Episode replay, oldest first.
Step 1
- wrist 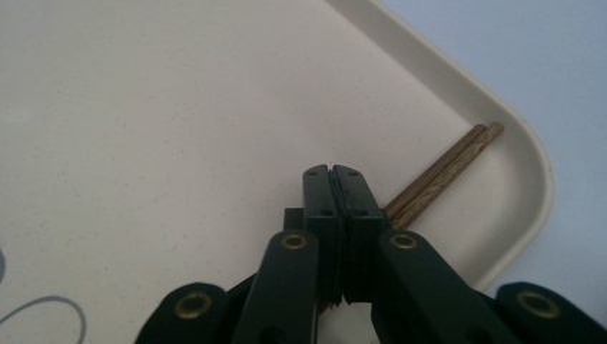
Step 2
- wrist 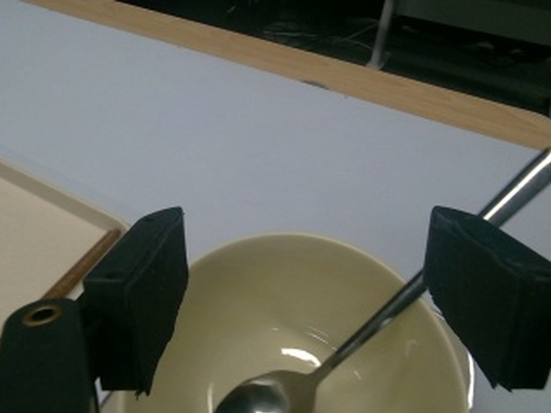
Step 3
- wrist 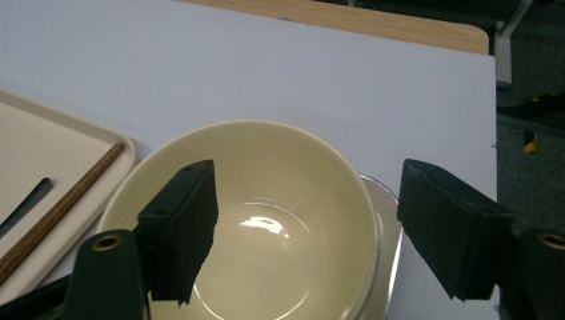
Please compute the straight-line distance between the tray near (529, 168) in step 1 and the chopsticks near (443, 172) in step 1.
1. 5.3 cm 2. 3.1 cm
2
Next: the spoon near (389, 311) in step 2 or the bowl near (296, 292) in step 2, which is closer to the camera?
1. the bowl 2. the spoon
2
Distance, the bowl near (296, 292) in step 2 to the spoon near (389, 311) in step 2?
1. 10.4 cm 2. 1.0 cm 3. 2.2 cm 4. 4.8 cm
4
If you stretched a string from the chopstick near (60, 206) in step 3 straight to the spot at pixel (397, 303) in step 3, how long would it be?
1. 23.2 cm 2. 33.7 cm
1
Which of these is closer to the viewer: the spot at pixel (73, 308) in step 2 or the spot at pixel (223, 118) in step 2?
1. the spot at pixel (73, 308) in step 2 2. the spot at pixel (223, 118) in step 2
1
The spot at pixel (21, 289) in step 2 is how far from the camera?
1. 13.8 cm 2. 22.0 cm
2
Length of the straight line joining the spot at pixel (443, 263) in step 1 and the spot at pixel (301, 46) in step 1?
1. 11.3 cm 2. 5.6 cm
1
